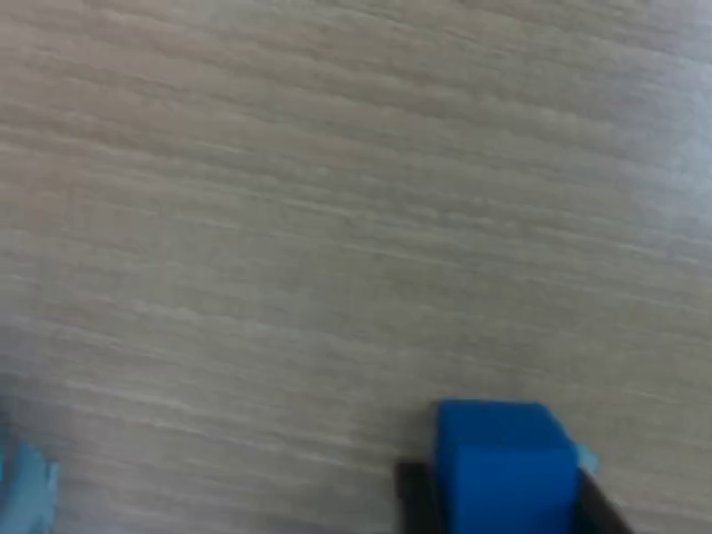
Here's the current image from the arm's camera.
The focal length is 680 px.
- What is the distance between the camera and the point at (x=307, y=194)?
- 15.2 cm or so.
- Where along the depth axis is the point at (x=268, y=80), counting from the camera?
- Looks like 14.7 cm.
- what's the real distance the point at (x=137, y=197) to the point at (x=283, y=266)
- Around 3.5 cm.
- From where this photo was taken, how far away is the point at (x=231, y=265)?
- It's 15.5 cm away.
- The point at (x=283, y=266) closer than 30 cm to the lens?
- yes
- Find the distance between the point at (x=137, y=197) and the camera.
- Close to 15.1 cm.
